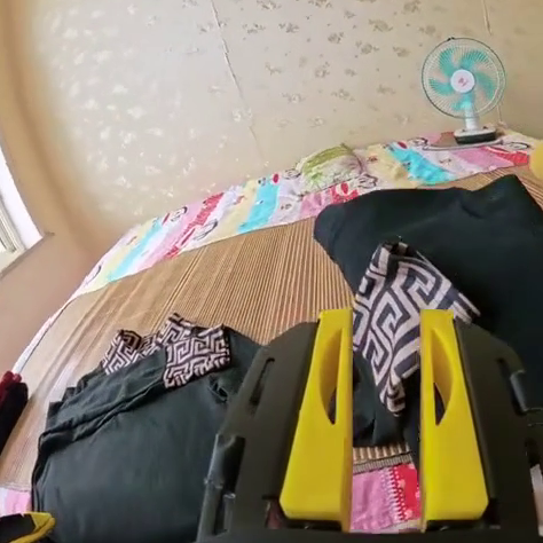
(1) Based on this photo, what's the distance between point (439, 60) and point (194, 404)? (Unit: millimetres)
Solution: 1590 millimetres
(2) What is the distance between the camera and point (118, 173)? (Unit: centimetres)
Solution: 191.4 centimetres
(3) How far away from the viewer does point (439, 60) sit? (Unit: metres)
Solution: 1.162 metres
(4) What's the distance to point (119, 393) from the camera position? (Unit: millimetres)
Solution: 572 millimetres
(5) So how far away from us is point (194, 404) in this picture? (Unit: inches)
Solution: 19.0 inches
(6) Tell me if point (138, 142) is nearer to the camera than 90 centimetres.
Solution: no
